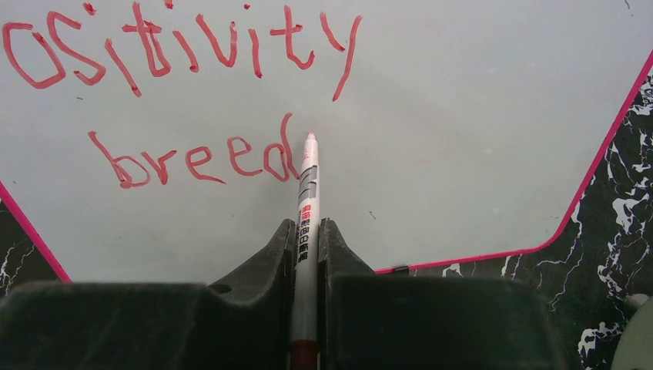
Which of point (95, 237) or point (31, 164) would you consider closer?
point (31, 164)

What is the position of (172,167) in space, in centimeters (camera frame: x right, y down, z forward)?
(-9.7, -1.3, 20.9)

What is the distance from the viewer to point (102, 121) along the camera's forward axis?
18.6 cm

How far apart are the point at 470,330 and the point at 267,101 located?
0.182 metres

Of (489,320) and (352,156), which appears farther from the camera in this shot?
(352,156)

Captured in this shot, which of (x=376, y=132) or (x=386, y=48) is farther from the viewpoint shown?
(x=376, y=132)

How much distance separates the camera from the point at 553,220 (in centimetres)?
29.3

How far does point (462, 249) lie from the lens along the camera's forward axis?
297 millimetres

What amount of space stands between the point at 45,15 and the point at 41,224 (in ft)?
0.437

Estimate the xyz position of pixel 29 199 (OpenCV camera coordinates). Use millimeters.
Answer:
(-185, 7, 206)

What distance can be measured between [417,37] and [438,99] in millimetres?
42

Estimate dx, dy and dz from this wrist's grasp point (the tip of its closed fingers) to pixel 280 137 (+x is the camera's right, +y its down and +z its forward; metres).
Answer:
(-0.021, -0.049, 0.060)

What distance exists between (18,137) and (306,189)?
0.552 ft

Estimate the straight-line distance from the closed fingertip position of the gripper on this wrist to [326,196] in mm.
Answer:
92

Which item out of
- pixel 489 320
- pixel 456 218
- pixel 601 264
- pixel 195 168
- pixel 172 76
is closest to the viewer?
pixel 489 320

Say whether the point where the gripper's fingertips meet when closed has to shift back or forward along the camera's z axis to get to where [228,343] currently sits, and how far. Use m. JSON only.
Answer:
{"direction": "back", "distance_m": 0.111}

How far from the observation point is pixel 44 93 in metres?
0.174

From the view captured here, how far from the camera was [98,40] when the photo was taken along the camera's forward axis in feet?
0.538

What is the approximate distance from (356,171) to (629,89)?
0.195 metres

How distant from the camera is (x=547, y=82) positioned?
21.5cm

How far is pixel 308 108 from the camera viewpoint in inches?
7.90

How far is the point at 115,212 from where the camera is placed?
22.1 cm

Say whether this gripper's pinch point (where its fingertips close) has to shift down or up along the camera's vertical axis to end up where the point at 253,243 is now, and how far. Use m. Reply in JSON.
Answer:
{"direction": "down", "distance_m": 0.025}

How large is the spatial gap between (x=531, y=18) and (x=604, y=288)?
305mm

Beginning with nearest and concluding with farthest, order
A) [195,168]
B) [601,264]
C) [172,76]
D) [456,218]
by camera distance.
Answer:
[172,76], [195,168], [456,218], [601,264]

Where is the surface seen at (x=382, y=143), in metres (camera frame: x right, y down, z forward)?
(0.037, -0.030, 0.223)

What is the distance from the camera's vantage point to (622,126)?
1.303ft
